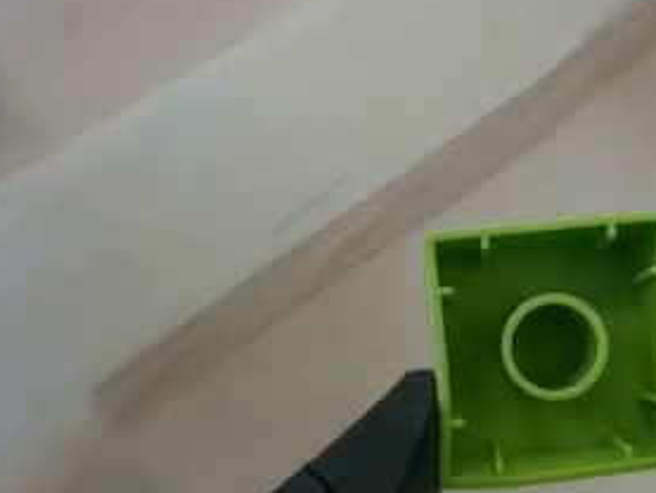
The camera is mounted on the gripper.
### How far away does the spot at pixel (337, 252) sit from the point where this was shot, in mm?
172

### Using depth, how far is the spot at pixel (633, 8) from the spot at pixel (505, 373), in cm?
13.5

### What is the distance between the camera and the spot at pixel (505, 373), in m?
0.094

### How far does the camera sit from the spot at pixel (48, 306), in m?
0.165

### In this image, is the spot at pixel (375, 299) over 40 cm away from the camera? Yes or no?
no

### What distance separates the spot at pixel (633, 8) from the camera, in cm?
18.8

